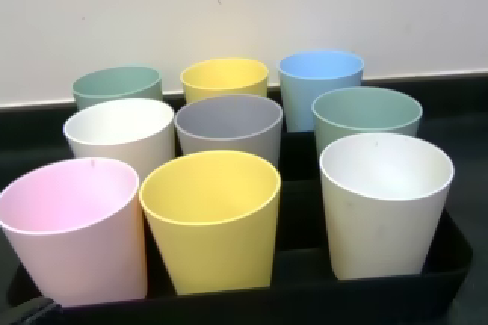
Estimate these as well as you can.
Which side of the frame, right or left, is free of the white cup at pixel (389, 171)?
Left

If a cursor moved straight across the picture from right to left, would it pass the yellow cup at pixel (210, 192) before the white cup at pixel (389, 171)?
No

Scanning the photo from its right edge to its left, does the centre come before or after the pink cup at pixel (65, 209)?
Before

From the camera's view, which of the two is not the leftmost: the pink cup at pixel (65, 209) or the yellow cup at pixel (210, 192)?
The yellow cup

